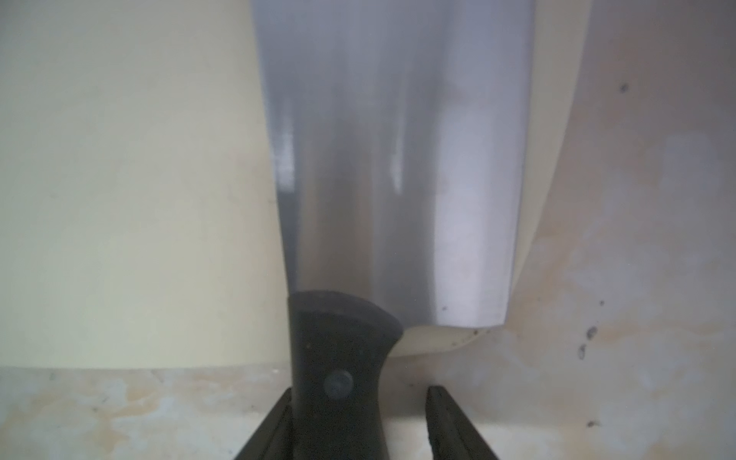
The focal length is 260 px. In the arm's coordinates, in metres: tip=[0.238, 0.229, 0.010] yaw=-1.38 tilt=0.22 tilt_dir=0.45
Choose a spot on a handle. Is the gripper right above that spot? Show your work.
Handle: at (338, 378)
Where the gripper would land: (366, 383)
Error right in the image ≈ -0.007 m
Error up in the image ≈ 0.018 m
Image right, in the arm's axes = (cos(yaw), sin(yaw)) = (cos(-1.38), sin(-1.38)) = (0.190, -0.982)
Image up, in the arm's axes = (-sin(yaw), cos(yaw)) = (0.982, 0.190)
Move = error right × image right + error up × image up = -0.007 × (0.190, -0.982) + 0.018 × (0.982, 0.190) = (0.016, 0.010) m
Target = tip + move = (0.238, 0.229) + (0.016, 0.010) = (0.254, 0.239) m
Distance to move = √(0.016² + 0.010²) = 0.019 m
Lined up (within 0.02 m)? 0.019 < 0.02, so yes
